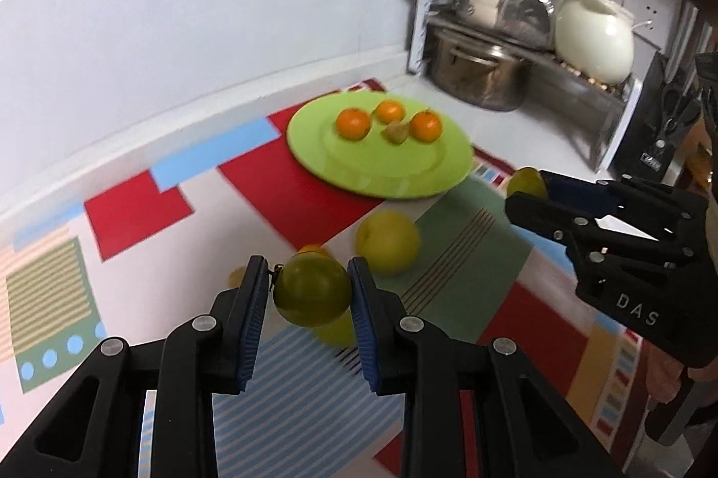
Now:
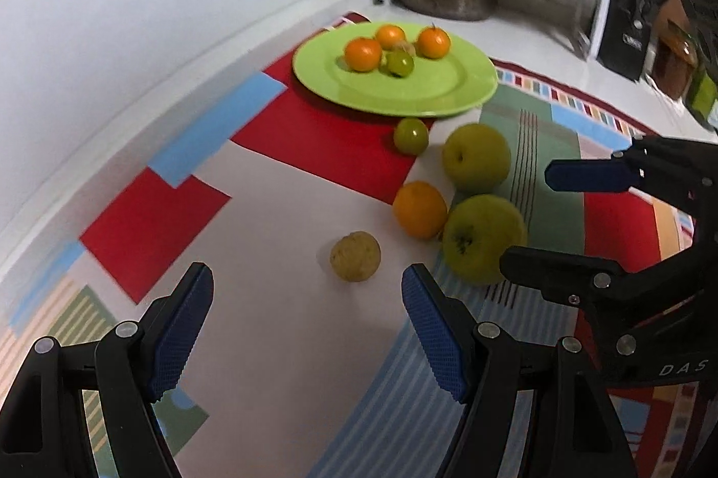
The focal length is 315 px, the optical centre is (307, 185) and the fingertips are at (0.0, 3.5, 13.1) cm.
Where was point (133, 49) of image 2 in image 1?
[163, 75]
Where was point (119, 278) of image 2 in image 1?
[99, 240]
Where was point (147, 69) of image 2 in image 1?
[173, 91]
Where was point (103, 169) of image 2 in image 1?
[117, 159]
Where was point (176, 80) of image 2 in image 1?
[193, 107]
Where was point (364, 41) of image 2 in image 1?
[356, 113]
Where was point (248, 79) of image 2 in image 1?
[252, 121]
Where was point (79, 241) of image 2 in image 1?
[82, 204]
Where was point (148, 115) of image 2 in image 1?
[161, 129]
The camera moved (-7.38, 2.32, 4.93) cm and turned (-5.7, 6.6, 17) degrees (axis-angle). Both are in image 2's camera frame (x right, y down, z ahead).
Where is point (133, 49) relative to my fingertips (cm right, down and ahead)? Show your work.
In image 1: (163, 75)
Lens distortion: noticeable, but triangulation still works here
Corrected for the turn = (163, 75) rotated by (5.7, -6.6, -17) degrees = (76, 88)
Shift in x = 76 - 133 = -57 px
Pixels from centre = 76 - 307 = -231 px
Depth = (focal length × move right - pixels from centre × move ahead) / shift = (315 × (-7.38) - (-231) × 4.93) / (-57) = (-2324.7 - (-1138.83)) / (-57) = -1185.87 / (-57) = 20.8 cm
Right of the camera ≈ -14.0 cm
Down from the camera ≈ -11.0 cm
From the fingertips = (right, down, depth) - fingertips = (-14.0, -11.0, 20.8) - (0.0, 3.5, 13.1) = (-14.0, -14.5, 7.7) cm
Between the fingers? no
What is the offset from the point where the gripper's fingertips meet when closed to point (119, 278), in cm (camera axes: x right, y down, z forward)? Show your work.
In image 1: (99, 240)
Lens distortion: too large to triangulate
Depth ≈ 18.7 cm
Right of the camera ≈ -13.3 cm
Down from the camera ≈ 6.5 cm
From the fingertips = (right, down, depth) - fingertips = (-13.3, 6.5, 18.7) - (0.0, 3.5, 13.1) = (-13.3, 3.0, 5.6) cm
Between the fingers? no
